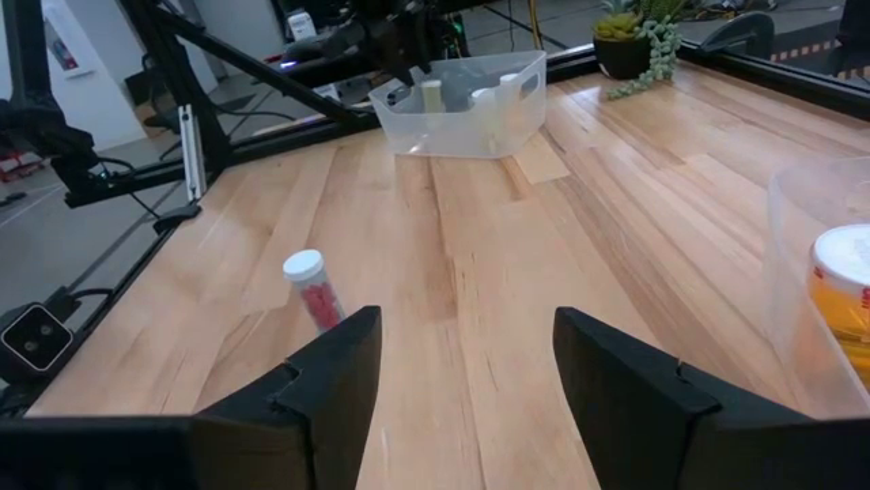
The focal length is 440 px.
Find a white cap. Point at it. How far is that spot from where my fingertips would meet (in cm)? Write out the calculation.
Where the fingertips would meet: at (474, 322), depth ≈ 10.9 cm
White cap: at (303, 266), depth ≈ 28.8 cm
Ahead = object depth - fingertip depth = 28.8 - 10.9 = 17.9 cm
Right of the fingertips ≈ -9.5 cm
Down from the fingertips ≈ -0.6 cm
Straight-line distance = √(ahead² + right² + down²) = √(17.9² + (-9.5)² + (-0.6)²) = 20.3 cm
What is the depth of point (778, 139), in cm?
39.4
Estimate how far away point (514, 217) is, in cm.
39.0
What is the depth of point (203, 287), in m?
0.418
